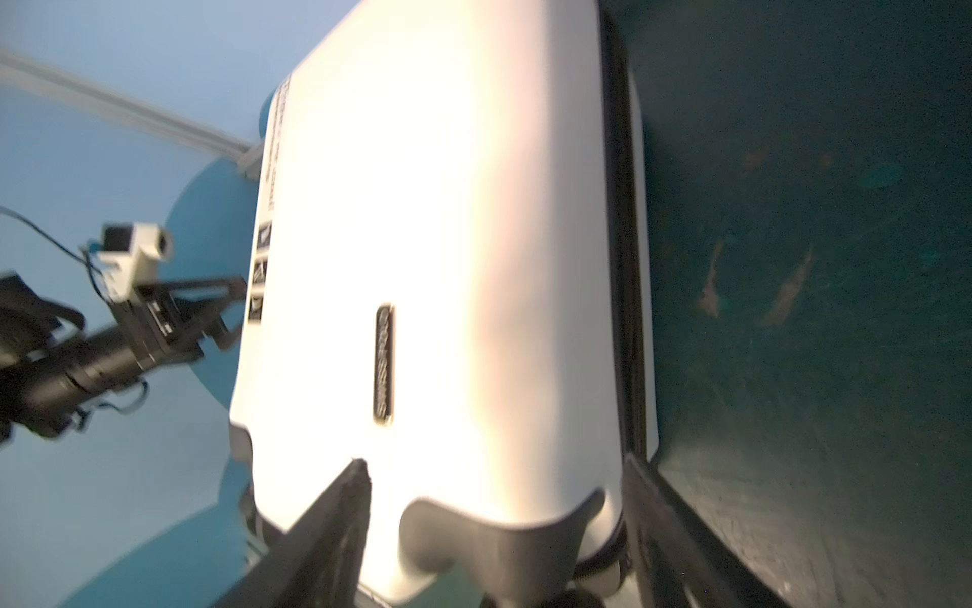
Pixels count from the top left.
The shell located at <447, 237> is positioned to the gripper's left.
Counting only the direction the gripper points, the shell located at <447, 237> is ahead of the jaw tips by 3 inches.
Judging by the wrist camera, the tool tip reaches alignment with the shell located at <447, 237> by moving up.
